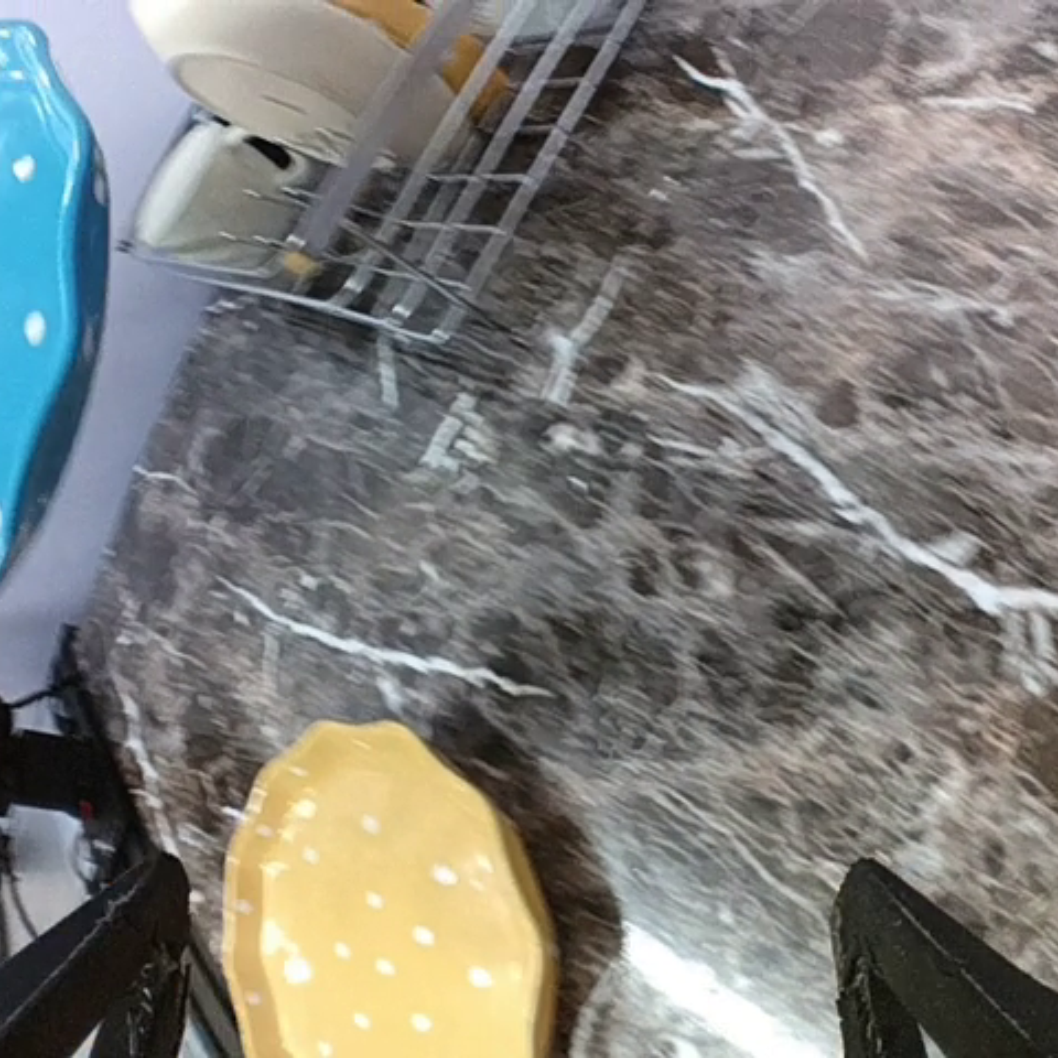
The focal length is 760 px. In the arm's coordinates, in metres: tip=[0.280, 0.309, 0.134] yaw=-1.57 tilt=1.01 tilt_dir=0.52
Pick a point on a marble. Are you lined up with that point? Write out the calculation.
Marble: pixel (803, 549)
Spot straight below the gripper: (801, 849)
Offset right in the picture ≈ 0.008 m
Offset up in the picture ≈ 0.087 m
Picture right, in the arm's axes = (cos(yaw), sin(yaw)) = (cos(-1.57), sin(-1.57)) = (0.001, -1.000)
Picture up, in the arm's axes = (-sin(yaw), cos(yaw)) = (1.000, 0.001)
Move = offset right × picture right + offset up × picture up = 0.008 × (0.001, -1.000) + 0.087 × (1.000, 0.001) = (0.087, -0.008) m
New position = tip + move = (0.280, 0.309) + (0.087, -0.008) = (0.367, 0.301) m
Distance to move = √(0.087² + (-0.008)²) = 0.087 m
Lined up (within 0.02 m)? 0.087 ≥ 0.02, so no
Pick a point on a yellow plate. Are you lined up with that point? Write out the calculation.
Yellow plate: pixel (386, 924)
Spot straight below the gripper: (801, 849)
Offset right in the picture ≈ -0.162 m
Offset up in the picture ≈ -0.032 m
Picture right, in the arm's axes = (cos(yaw), sin(yaw)) = (cos(-1.57), sin(-1.57)) = (0.001, -1.000)
Picture up, in the arm's axes = (-sin(yaw), cos(yaw)) = (1.000, 0.001)
Move = offset right × picture right + offset up × picture up = -0.162 × (0.001, -1.000) + (-0.032) × (1.000, 0.001) = (-0.032, 0.162) m
New position = tip + move = (0.280, 0.309) + (-0.032, 0.162) = (0.248, 0.471) m
Distance to move = √((-0.032)² + 0.162²) = 0.165 m
Lined up (within 0.02 m)? 0.165 ≥ 0.02, so no
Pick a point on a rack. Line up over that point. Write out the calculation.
Rack: pixel (439, 214)
Spot straight below the gripper: (801, 849)
Offset right in the picture ≈ -0.150 m
Offset up in the picture ≈ 0.316 m
Picture right, in the arm's axes = (cos(yaw), sin(yaw)) = (cos(-1.57), sin(-1.57)) = (0.001, -1.000)
Picture up, in the arm's axes = (-sin(yaw), cos(yaw)) = (1.000, 0.001)
Move = offset right × picture right + offset up × picture up = -0.150 × (0.001, -1.000) + 0.316 × (1.000, 0.001) = (0.316, 0.150) m
New position = tip + move = (0.280, 0.309) + (0.316, 0.150) = (0.596, 0.459) m
Distance to move = √(0.316² + 0.150²) = 0.350 m
Already lined up (within 0.02 m)? 0.350 ≥ 0.02, so no
